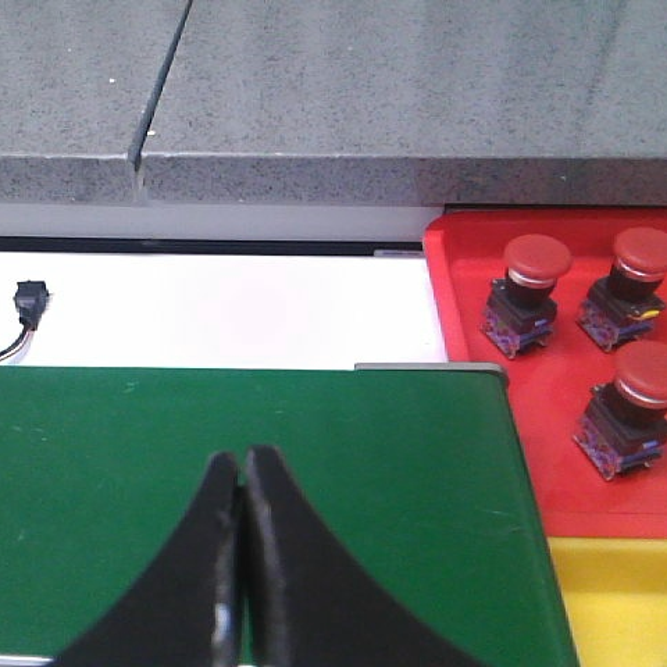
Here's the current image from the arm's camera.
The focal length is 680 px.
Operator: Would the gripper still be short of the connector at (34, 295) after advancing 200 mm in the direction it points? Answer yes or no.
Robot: yes
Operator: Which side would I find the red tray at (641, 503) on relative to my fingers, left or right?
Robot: right
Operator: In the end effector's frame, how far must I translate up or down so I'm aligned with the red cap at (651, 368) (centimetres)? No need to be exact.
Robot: down by 7
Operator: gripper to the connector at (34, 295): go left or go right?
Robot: left
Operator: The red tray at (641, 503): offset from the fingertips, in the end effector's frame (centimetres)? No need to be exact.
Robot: right by 21; down by 15; forward by 22
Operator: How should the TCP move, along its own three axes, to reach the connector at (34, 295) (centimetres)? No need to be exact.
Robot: left by 15; down by 9; forward by 37
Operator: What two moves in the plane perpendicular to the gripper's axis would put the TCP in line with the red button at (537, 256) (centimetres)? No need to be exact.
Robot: right by 17; down by 4
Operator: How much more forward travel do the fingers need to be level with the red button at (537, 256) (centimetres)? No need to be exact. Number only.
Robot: 29
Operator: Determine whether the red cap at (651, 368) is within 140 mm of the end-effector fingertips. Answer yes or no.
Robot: no
